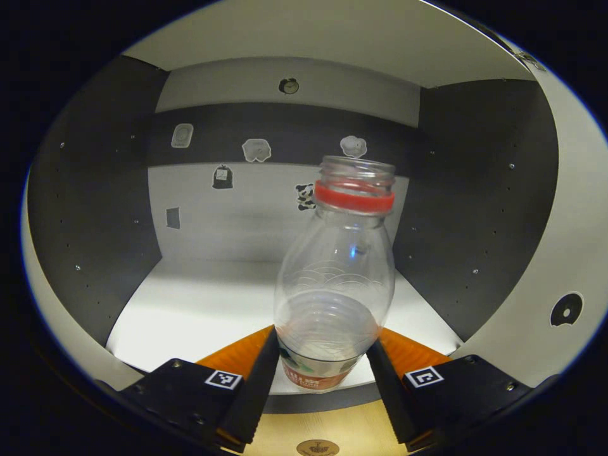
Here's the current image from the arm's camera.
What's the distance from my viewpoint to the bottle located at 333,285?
8.2 centimetres

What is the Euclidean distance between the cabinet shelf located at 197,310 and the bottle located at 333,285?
25.0 centimetres

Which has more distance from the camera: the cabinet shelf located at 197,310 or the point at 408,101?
the point at 408,101

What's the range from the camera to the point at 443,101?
22.0 centimetres

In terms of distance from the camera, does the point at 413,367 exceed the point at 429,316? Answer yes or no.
no

